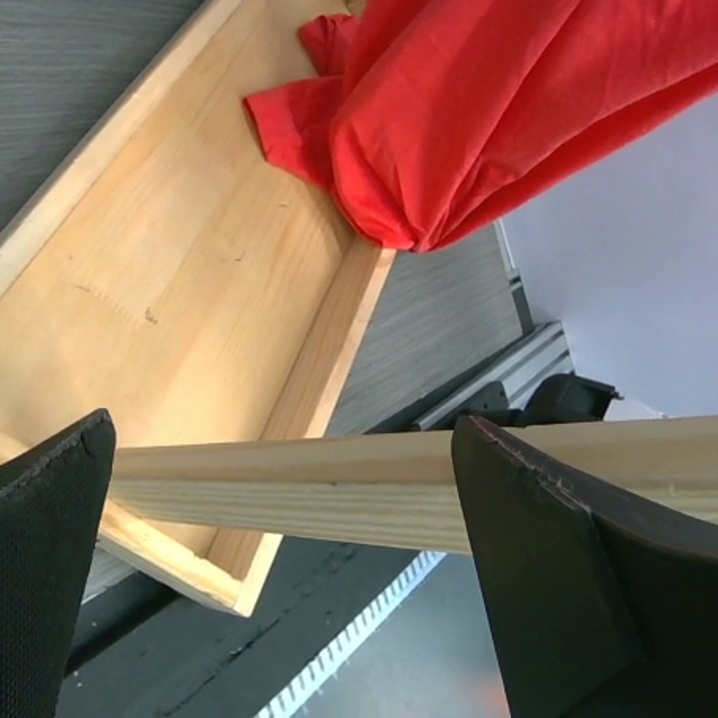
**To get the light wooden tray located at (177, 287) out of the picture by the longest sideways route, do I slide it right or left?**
right

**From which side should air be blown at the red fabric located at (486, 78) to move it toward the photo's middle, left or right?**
right

